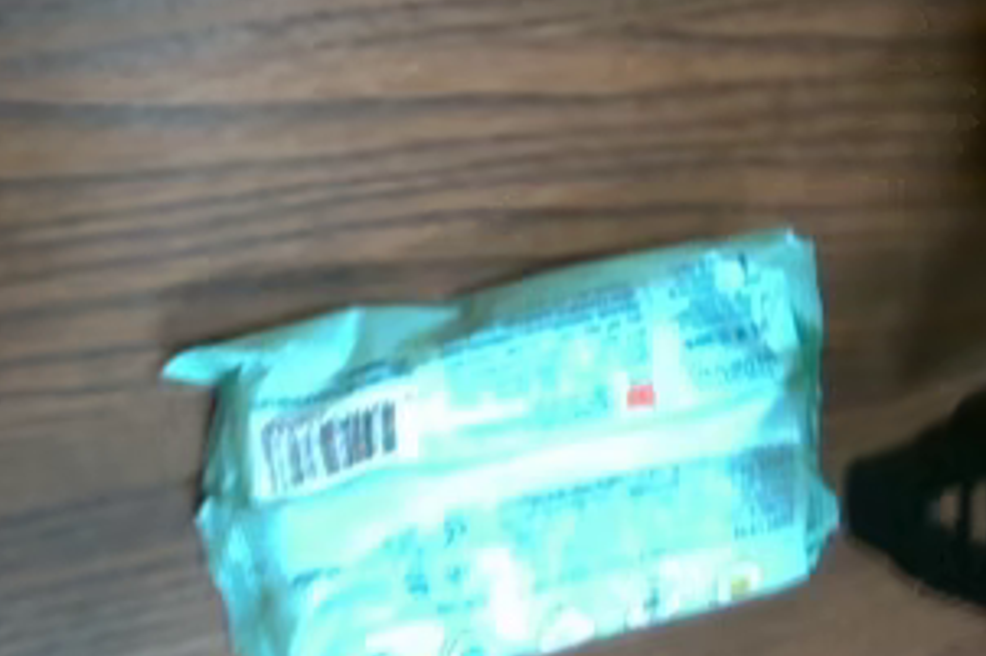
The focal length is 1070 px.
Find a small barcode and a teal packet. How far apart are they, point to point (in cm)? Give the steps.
Small barcode: at (328, 445), depth ≈ 18.4 cm
Teal packet: at (507, 481), depth ≈ 19.7 cm
Gap in the image plane ≈ 3.3 cm
Depth gap = 19.7 − 18.4 = 1.3 cm
Total distance = √(gap in the image plane² + depth gap²) = √(3.3² + 1.3²) = 3.5 cm
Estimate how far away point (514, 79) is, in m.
0.20
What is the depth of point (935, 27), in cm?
23.9
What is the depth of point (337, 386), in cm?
18.4
